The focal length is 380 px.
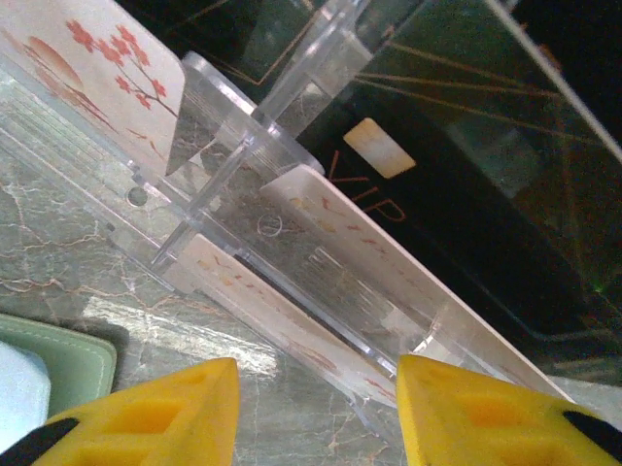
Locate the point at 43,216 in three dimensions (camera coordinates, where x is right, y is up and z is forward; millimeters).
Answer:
(-90, 5, 125)

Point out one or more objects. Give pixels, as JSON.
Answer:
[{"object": "credit cards", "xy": [389, 262]}, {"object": "clear stand", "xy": [243, 147]}]

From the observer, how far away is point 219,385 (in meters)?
0.08

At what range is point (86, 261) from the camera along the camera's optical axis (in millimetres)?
130

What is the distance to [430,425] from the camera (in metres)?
0.07

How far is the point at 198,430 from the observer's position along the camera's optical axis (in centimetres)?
6.4

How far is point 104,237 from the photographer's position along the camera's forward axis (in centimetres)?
12.9

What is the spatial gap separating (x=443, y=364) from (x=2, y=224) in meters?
0.14

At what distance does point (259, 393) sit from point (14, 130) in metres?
0.12

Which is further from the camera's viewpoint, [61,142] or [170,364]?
[170,364]

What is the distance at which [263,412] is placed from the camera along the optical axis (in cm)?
15.0

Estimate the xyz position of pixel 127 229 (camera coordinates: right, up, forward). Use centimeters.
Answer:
(-6.4, 0.0, 12.9)

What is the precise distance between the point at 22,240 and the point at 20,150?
3.0 centimetres

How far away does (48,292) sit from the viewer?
0.430 ft

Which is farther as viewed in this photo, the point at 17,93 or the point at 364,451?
the point at 364,451

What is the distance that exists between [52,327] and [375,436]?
131 mm

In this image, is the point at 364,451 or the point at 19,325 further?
the point at 364,451

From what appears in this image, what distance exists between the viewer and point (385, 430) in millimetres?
159
